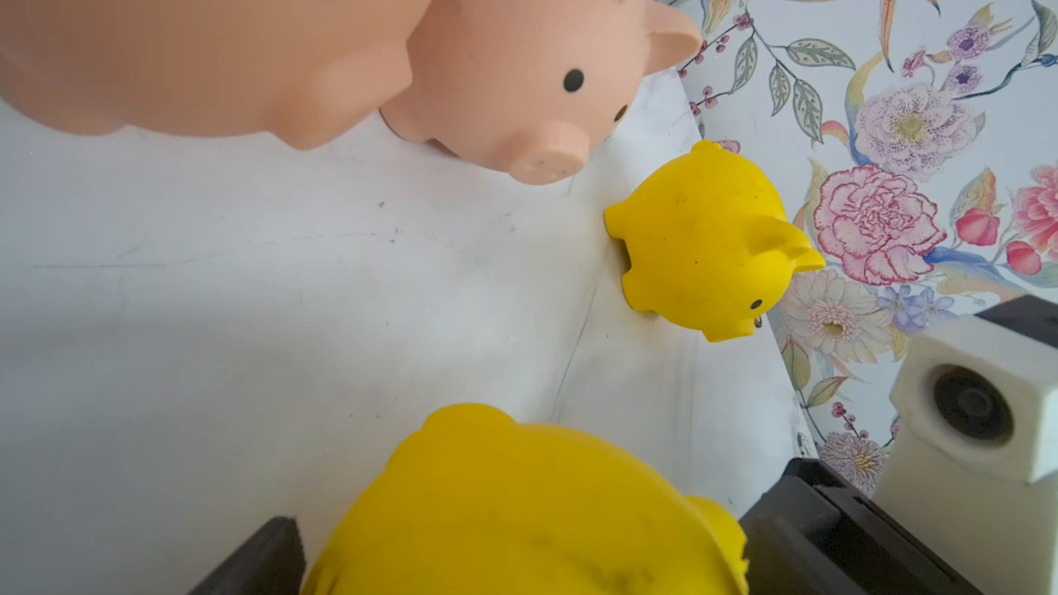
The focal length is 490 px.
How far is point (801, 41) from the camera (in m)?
0.68
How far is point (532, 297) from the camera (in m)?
0.24
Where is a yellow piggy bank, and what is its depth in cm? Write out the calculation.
Position in the image: (716, 250)
Edge pixels: (650, 176), (756, 321)
Size in the image = √((756 − 650)² + (321 − 176)²) = 180 px
True size ≈ 10.7 cm
Distance = focal length × true size / size in the image = 490 × 10.7 / 180 = 29.1 cm
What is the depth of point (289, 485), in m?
0.13
